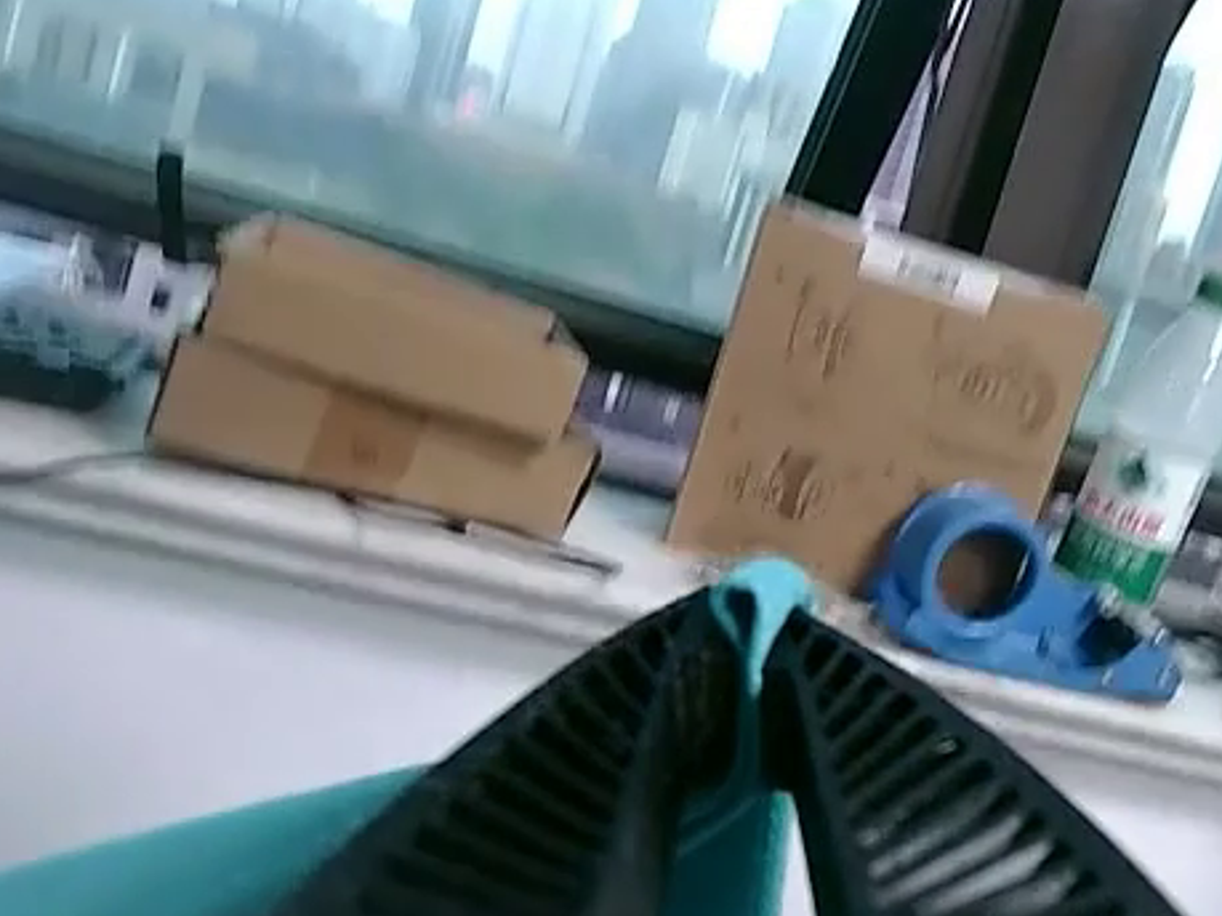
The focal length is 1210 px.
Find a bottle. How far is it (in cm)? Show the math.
Location: (1146, 499)
Edge pixels: (1117, 417), (1215, 459)
Size in pixels = √((1215 - 1117)² + (459 - 417)²) = 107 px
True size ≈ 5.8 cm
Distance = focal length · true size / size in pixels = 1210 · 5.8 / 107 = 65.6 cm
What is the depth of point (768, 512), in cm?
61.6
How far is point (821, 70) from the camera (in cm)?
80.9
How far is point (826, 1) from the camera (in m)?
0.80
